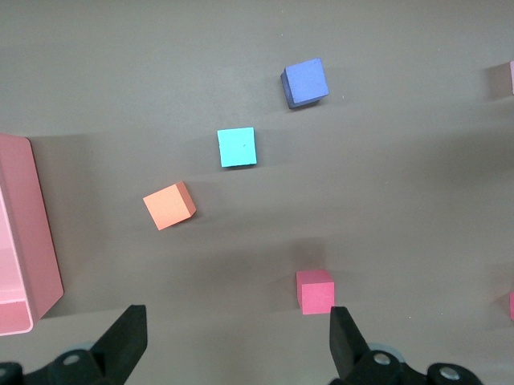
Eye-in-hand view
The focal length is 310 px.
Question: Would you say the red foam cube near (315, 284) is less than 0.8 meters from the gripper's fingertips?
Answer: Yes

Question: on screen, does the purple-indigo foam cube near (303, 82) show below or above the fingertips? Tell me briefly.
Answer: The purple-indigo foam cube near (303, 82) appears above the fingertips in the picture.

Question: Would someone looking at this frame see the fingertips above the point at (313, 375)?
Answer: Yes.

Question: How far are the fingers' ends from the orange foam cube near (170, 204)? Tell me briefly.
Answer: Approximately 0.375 meters.

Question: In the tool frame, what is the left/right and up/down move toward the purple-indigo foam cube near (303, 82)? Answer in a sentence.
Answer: The gripper should go 0.080 meters right and 0.213 meters up.

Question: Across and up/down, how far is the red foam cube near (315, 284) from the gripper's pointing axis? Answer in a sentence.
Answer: In the tool frame, pointing the fingers straight at the red foam cube near (315, 284) calls for a shift of 0.108 meters right and 0.126 meters down.

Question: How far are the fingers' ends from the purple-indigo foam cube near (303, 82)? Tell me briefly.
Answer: My estimate: 0.416 meters.

